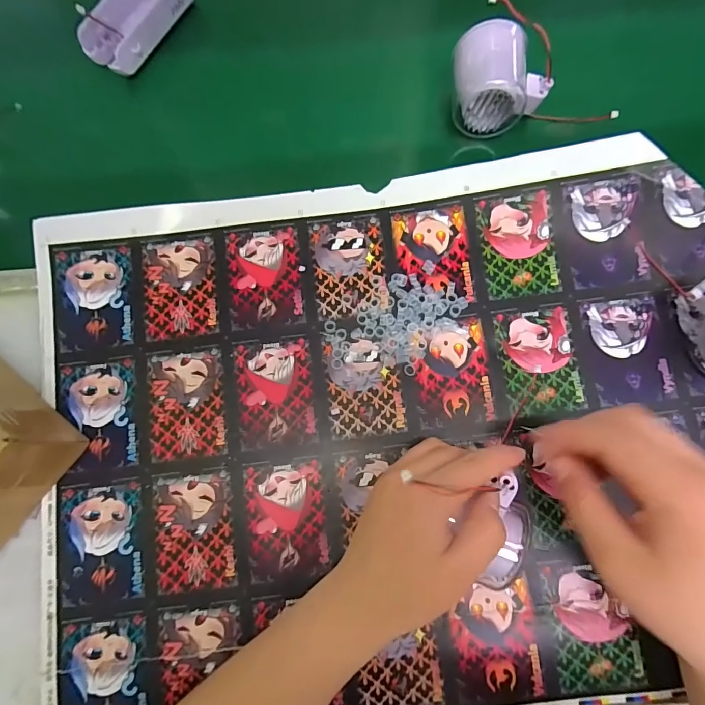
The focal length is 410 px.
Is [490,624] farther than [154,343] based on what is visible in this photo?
No

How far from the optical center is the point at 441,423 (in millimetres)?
297

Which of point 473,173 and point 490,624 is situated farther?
point 473,173

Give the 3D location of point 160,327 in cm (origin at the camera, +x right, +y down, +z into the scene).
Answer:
(-14.9, -1.8, 32.2)

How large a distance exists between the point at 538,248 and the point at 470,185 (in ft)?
0.242

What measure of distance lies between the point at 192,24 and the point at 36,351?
1.150 feet

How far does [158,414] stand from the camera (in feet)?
1.008

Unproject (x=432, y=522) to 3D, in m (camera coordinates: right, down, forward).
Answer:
(0.042, 0.090, 0.207)

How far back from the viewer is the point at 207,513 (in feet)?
0.947

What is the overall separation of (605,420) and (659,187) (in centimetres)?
21.1

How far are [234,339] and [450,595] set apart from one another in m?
0.228

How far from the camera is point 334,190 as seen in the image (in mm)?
340

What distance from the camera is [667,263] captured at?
309 mm

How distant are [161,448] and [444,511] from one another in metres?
0.211

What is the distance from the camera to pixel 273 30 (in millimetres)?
484

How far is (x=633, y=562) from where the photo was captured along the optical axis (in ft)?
0.595

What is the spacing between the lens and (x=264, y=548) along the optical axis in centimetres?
28.0

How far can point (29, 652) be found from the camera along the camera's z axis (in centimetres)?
27.5

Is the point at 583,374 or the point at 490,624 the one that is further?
the point at 583,374

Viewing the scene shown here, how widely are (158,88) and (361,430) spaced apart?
406mm

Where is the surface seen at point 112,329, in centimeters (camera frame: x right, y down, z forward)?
(-18.7, -1.6, 32.5)
